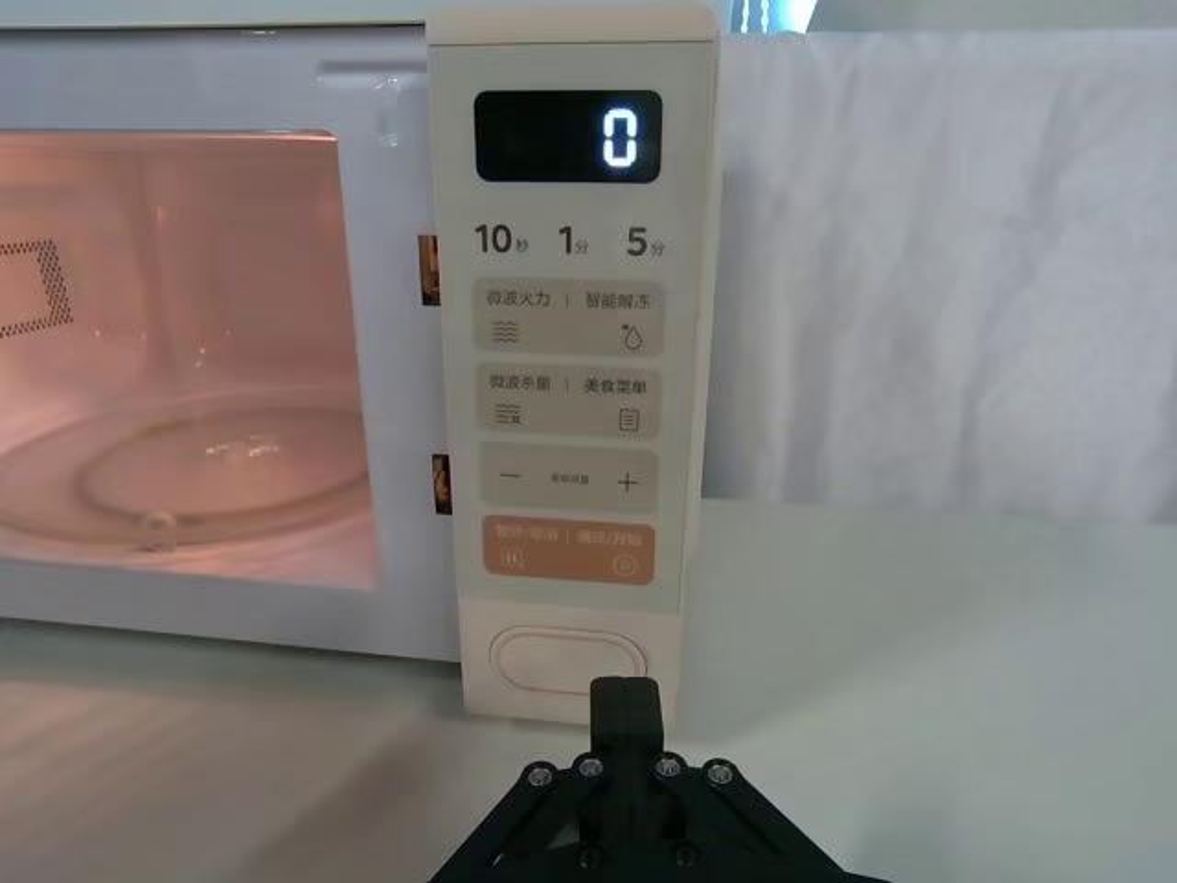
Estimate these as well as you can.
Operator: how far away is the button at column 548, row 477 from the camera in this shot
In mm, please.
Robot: 242
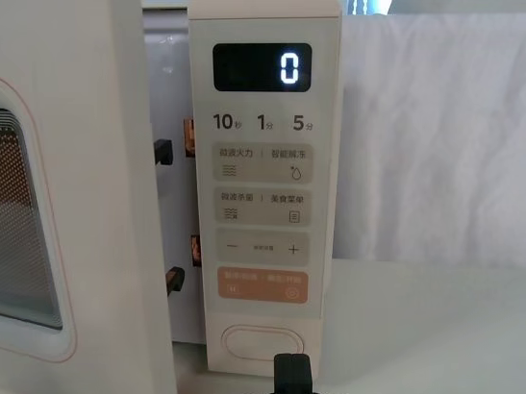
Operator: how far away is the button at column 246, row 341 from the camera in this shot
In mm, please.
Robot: 269
